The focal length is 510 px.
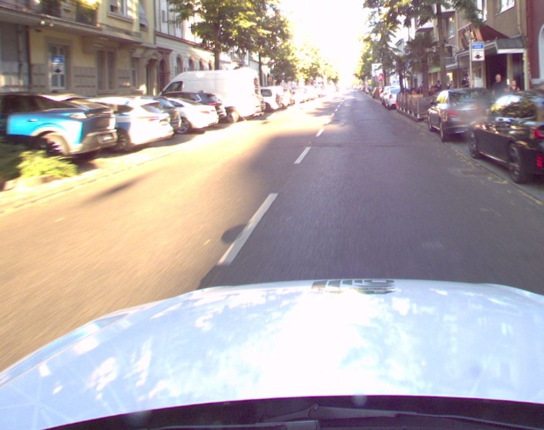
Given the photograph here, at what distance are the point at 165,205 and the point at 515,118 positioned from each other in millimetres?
5417

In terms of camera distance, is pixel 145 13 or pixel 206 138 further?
pixel 145 13

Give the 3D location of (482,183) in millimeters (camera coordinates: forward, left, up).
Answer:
(8016, -3436, 472)

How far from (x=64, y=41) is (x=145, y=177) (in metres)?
14.8

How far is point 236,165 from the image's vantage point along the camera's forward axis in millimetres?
11070

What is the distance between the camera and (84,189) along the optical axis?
966 cm

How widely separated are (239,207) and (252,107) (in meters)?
18.4

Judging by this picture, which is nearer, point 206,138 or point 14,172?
point 14,172

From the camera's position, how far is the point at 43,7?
63.3 ft

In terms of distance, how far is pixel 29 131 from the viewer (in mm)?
11665

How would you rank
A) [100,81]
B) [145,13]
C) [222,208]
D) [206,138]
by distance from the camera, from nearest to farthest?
[222,208], [206,138], [100,81], [145,13]

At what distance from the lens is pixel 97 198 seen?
8450 mm

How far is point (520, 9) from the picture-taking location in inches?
761

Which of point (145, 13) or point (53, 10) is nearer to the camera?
point (53, 10)

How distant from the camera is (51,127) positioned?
11613 millimetres

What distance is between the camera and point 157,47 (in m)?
31.6

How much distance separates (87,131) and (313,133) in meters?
8.17

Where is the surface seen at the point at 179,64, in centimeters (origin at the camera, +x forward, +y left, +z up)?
(3635, 658, 1064)

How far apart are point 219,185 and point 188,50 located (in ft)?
102

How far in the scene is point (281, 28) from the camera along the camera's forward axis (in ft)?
126

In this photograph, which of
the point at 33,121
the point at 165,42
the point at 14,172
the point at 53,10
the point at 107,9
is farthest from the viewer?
the point at 165,42

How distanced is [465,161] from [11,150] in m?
9.14

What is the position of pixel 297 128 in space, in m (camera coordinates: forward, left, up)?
(20.88, -1.07, 3.54)
